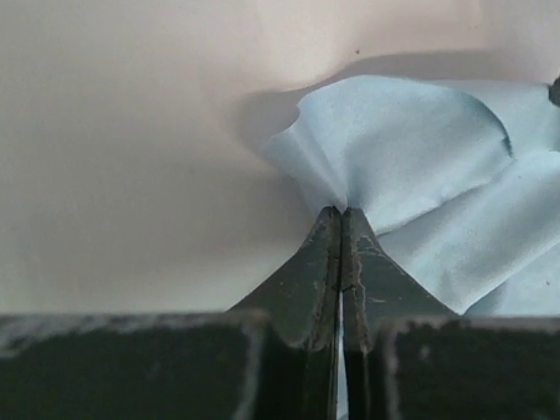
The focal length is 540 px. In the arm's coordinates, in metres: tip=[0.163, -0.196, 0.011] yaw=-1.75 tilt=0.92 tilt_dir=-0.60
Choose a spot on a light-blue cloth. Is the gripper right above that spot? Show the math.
Light-blue cloth: pixel (448, 154)
Spot straight below the gripper: (332, 217)
Error right in the picture ≈ 0.034 m
Error up in the picture ≈ 0.017 m
Picture right, in the arm's axes = (cos(yaw), sin(yaw)) = (cos(-1.75), sin(-1.75)) = (-0.178, -0.984)
Picture up, in the arm's axes = (-sin(yaw), cos(yaw)) = (0.984, -0.178)
Move = error right × picture right + error up × picture up = 0.034 × (-0.178, -0.984) + 0.017 × (0.984, -0.178) = (0.011, -0.036) m
Target = tip + move = (0.163, -0.196) + (0.011, -0.036) = (0.174, -0.232) m
Distance to move = √(0.011² + (-0.036)²) = 0.038 m
Lined up (within 0.02 m)? 0.038 ≥ 0.02, so no
